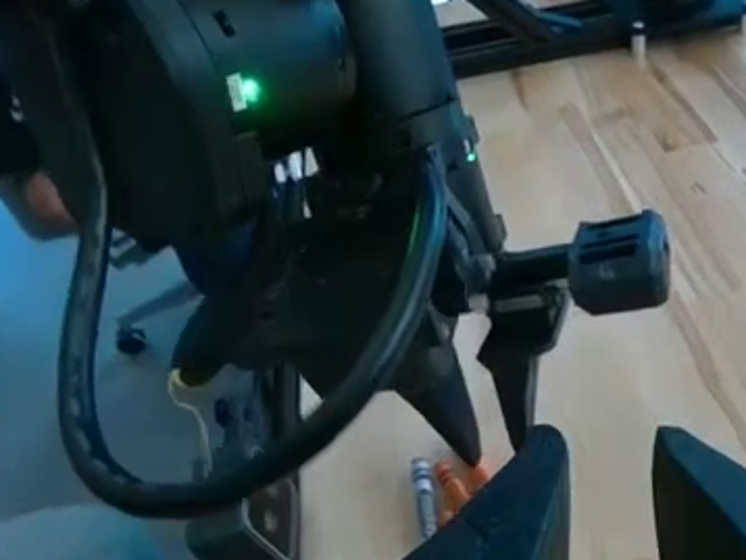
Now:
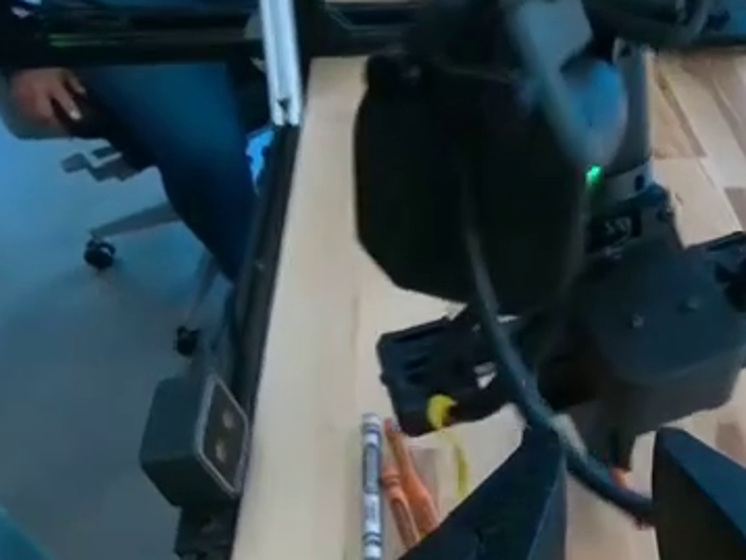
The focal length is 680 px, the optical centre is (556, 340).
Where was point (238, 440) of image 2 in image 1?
[286, 506]
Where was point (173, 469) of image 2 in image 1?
[223, 548]
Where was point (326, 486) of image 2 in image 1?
[383, 541]
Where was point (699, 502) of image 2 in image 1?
on the gripper
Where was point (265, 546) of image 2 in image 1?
out of view
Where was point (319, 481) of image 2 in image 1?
[376, 538]
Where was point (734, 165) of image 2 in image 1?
out of view
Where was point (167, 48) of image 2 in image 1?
hidden
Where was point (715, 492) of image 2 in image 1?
on the gripper
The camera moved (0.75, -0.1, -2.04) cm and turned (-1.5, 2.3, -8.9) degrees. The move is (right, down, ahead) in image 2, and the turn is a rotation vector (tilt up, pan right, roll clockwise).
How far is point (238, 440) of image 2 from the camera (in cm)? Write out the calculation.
Same point in image 1: (286, 506)
Lens distortion: small
Corrected for the turn = (286, 506) rotated by (1.5, -2.3, 8.9) degrees = (234, 444)
Disparity in x = 234 - 238 = -4 px, too small to triangulate
Depth by eye: about 32.7 cm
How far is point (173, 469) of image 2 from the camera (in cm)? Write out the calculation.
Same point in image 1: (223, 548)
Lens distortion: small
Corrected for the turn = (223, 548) rotated by (1.5, -2.3, 8.9) degrees = (163, 476)
Disparity in x = 163 - 173 = -10 px
Pixels from centre = 163 - 556 = -393 px
Depth = (focal length * move right - pixels from centre * move ahead) / disparity = (680 * 0.75 - (-393) * (-2.04)) / (-10) = (510 - 801.72) / (-10) = -291.72 / (-10) = 29.2 cm
